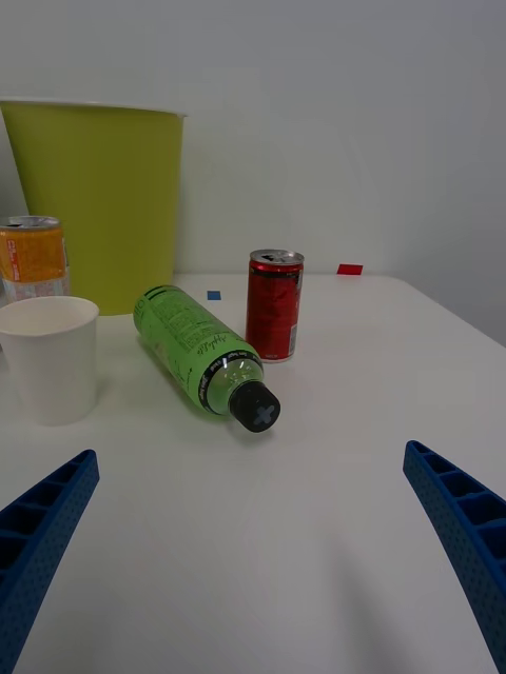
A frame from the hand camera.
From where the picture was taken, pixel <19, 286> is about 13.2 in away.
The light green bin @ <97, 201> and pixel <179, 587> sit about 15.0 in from each other.
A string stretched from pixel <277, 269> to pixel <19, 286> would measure 8.5 in.
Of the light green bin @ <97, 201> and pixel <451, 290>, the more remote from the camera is pixel <451, 290>.
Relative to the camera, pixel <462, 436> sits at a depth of 13.0 in.
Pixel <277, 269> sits 14.6 in from the camera.
